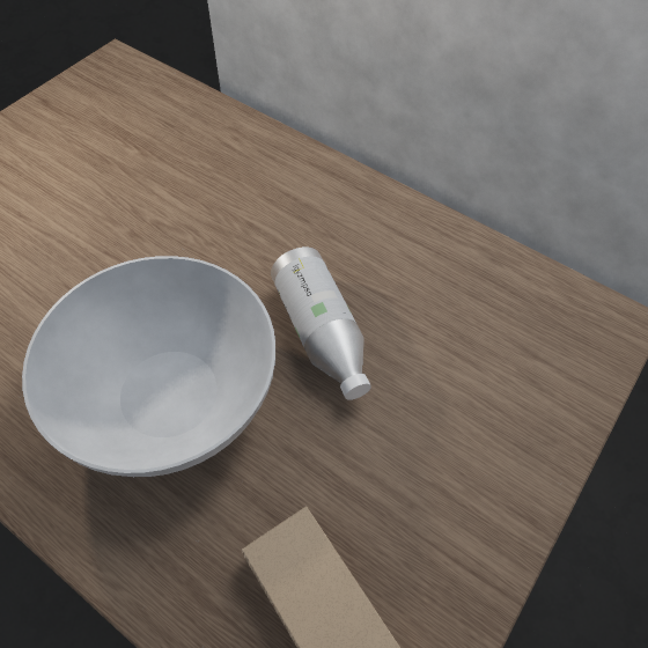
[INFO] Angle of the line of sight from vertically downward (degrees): 33
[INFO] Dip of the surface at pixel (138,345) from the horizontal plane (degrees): 36
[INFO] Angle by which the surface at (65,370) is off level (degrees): 52
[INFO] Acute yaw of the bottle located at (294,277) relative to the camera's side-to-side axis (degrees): 67
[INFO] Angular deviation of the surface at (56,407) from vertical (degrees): 34
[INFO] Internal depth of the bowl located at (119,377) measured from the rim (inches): 3.4
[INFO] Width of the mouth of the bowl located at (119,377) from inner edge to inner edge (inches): 9.4
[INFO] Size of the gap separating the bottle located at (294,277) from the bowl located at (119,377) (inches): 1.7
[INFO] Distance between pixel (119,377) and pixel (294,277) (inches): 8.8
